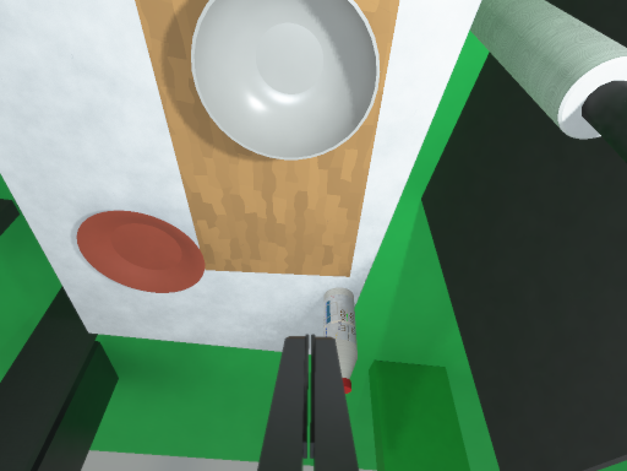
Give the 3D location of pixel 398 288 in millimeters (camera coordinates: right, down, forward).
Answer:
(407, 255, 1734)

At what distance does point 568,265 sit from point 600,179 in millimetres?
149

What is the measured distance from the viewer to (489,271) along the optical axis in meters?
0.855

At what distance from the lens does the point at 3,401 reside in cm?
132.0

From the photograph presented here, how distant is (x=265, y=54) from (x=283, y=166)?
13.8 cm

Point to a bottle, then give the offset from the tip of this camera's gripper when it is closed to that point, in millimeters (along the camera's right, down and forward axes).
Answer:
(342,329), offset (48, 114, 462)

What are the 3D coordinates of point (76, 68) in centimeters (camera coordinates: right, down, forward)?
(-25.5, -18.0, 39.1)

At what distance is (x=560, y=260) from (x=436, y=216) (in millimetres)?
555

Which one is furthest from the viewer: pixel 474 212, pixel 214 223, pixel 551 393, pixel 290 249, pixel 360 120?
pixel 474 212

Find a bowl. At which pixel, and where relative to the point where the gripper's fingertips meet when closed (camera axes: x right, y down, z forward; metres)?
(285, 72), offset (-0.028, -0.211, 0.254)

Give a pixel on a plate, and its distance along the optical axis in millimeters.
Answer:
(141,252), 591 millimeters

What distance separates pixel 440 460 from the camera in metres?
1.902

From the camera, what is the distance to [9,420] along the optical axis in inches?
50.54

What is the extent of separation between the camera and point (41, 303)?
6.239 feet

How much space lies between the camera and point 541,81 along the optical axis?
1.380ft

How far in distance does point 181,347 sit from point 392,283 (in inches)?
53.09

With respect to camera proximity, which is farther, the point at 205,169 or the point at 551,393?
the point at 551,393

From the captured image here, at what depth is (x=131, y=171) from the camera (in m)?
0.484

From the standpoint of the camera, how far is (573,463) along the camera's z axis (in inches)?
22.30

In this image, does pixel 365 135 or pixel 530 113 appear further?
pixel 530 113
